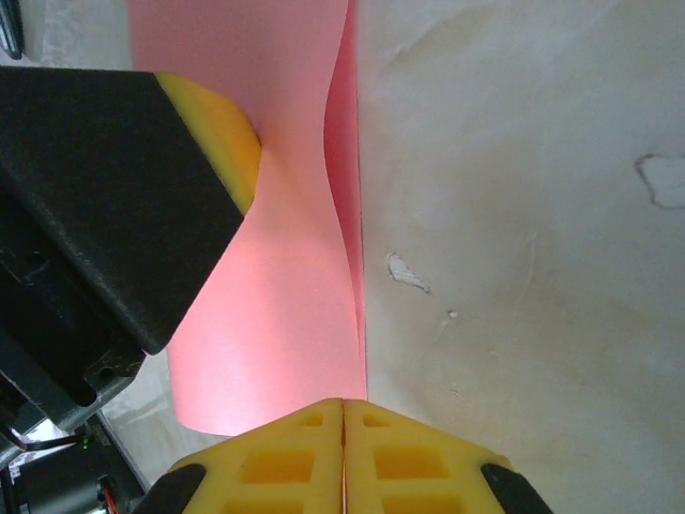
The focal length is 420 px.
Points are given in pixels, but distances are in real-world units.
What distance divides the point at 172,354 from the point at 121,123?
0.434 ft

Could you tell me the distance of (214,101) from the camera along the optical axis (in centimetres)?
10.0

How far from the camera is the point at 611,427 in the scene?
6.7 cm

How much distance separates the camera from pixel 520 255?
0.07m

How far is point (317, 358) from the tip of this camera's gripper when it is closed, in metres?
0.03

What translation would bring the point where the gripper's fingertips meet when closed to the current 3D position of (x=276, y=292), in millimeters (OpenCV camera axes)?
(-22, -25, 41)

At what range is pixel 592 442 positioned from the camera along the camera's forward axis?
0.230ft

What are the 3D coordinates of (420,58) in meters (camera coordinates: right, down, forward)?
(0.015, -0.040, 0.082)

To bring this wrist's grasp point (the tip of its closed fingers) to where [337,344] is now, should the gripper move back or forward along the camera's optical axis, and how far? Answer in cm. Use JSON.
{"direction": "forward", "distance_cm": 2.3}

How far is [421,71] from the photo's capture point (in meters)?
0.08

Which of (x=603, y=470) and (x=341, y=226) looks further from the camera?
(x=341, y=226)

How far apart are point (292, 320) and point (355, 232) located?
4.1 centimetres

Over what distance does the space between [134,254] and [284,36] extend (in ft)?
0.23

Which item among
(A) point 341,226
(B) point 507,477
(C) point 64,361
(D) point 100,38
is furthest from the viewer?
(D) point 100,38

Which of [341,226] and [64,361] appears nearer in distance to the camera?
[64,361]

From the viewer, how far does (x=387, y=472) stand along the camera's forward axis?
0.231 ft

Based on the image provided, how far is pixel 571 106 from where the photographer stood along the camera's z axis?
0.211 feet

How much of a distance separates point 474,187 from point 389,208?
0.02 m

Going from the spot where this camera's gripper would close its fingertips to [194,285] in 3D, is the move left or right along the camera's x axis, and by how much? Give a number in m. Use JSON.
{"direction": "left", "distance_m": 0.033}

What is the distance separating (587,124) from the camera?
0.06m

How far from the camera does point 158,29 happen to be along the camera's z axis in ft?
0.55

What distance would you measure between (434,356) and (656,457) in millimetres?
41

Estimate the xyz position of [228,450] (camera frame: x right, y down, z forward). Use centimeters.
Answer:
(-1.9, 3.1, 6.8)

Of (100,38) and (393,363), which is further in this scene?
(100,38)

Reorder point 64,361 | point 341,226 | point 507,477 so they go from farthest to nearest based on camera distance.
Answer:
point 341,226 → point 64,361 → point 507,477

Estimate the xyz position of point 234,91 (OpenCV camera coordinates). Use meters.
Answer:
(-0.034, -0.054, 0.134)
